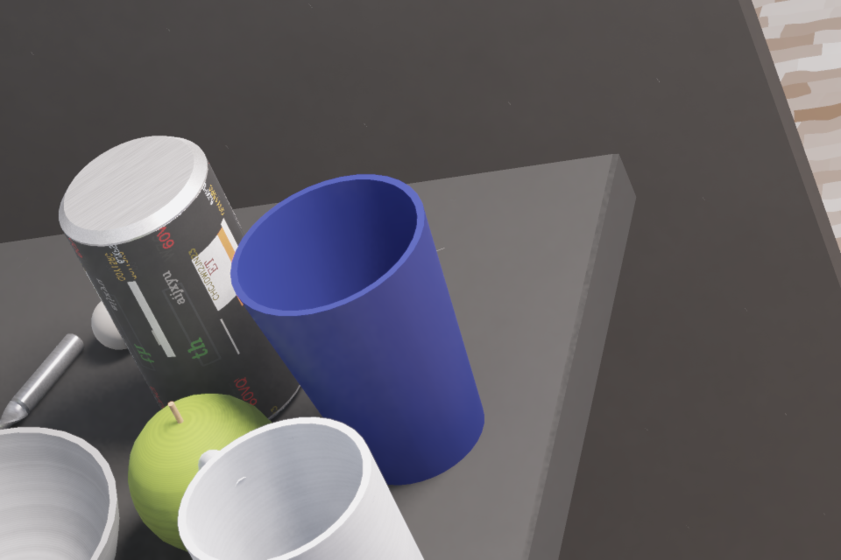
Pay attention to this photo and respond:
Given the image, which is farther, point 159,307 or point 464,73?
point 464,73

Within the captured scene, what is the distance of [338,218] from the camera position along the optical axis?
1295 mm

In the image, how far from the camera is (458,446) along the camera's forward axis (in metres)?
1.297

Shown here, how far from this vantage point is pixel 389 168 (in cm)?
172.5

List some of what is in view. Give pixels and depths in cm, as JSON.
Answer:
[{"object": "cup", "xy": [372, 336], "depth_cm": 124.0}, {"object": "mug", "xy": [293, 499], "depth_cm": 122.6}]

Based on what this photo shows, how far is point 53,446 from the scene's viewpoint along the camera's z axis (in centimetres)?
133.4

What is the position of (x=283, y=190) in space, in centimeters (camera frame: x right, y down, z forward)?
(-7.5, -4.9, 175.2)

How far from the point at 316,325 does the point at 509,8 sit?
439 mm

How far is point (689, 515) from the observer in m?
1.868

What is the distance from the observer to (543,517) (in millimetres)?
1271

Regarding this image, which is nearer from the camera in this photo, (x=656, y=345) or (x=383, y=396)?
(x=383, y=396)

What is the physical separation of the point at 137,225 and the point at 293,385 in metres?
0.116

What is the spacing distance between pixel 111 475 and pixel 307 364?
0.103 meters

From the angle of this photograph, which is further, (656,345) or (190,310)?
(656,345)

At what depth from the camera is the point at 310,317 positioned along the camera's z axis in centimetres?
122.9

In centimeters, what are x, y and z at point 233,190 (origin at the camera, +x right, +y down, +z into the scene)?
(-10.3, -4.9, 175.9)

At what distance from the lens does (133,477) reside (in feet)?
4.225

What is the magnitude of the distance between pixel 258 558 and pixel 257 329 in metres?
0.139
